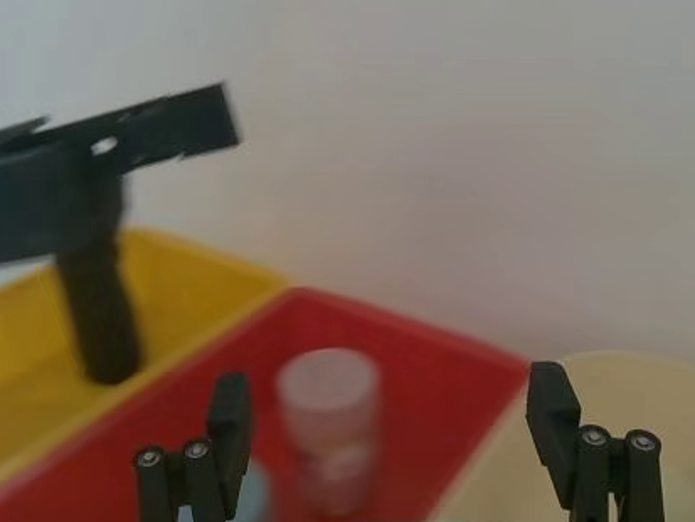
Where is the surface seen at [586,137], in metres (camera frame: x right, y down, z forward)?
(0.139, -0.072, 0.380)

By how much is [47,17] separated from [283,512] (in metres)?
0.516

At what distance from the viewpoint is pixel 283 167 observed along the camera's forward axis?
52.5cm

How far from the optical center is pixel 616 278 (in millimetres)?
405

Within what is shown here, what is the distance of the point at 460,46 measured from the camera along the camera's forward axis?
40.1 centimetres

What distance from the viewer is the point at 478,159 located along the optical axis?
16.73 inches

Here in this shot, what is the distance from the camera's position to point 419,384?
0.410 m

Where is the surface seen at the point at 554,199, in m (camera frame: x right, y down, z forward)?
(0.128, -0.038, 0.407)

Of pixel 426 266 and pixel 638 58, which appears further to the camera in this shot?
pixel 426 266

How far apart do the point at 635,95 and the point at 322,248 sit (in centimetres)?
26.5

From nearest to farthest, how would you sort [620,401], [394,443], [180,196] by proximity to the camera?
[620,401] < [394,443] < [180,196]

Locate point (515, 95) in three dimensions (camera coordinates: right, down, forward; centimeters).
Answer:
(10.1, -10.0, 39.4)

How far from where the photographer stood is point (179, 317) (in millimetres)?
539

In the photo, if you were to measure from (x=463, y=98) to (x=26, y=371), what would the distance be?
367mm

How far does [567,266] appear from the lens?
1.378 feet

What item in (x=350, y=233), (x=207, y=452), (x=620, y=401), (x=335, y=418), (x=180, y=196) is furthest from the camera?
(x=180, y=196)

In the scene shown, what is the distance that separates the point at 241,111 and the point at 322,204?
10.0 centimetres

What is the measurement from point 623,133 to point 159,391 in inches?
11.56

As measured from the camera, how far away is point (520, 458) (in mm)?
340

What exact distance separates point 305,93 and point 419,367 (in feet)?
0.710

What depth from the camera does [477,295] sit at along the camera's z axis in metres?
0.468

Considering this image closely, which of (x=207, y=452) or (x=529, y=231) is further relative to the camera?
(x=529, y=231)

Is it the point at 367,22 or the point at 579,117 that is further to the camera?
the point at 367,22
